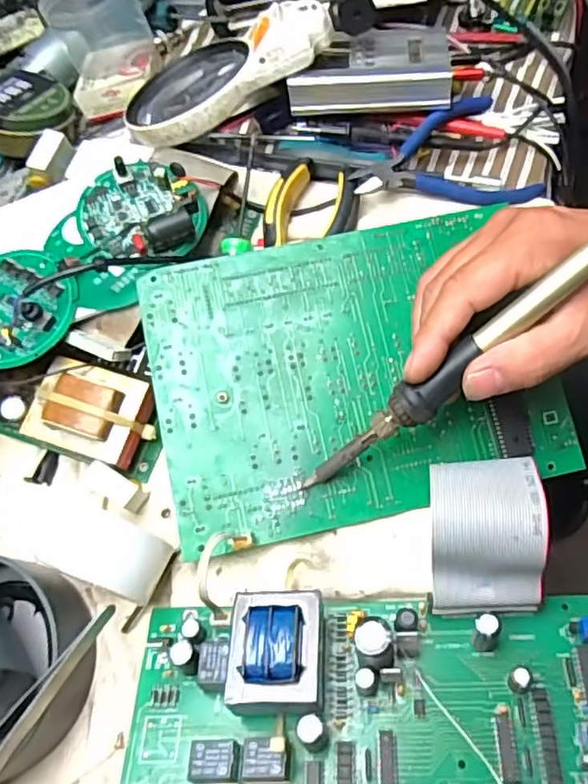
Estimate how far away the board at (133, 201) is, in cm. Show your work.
Opposite edges: (73, 213), (208, 213)
Actual span parallel to the image plane ≈ 7.7 cm
Span in the image = 208 − 73 = 135 px
Focal length ≈ 630 px
Depth = focal length × actual span / span in the image = 630 × 7.7 / 135 = 35.9 cm
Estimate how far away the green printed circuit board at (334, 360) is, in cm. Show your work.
Opposite edges: (167, 470), (562, 388)
Actual span parallel to the image plane ≈ 22.0 cm
Span in the image = √((562 − 167)² + (470 − 388)²) = 403 px
Depth = focal length × actual span / span in the image = 630 × 22.0 / 403 = 34.4 cm
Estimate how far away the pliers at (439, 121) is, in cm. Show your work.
Opposite edges: (347, 181), (542, 183)
Actual span parallel to the image plane ≈ 12.5 cm
Span in the image = √((542 − 347)² + (183 − 181)²) = 195 px
Depth = focal length × actual span / span in the image = 630 × 12.5 / 195 = 40.4 cm
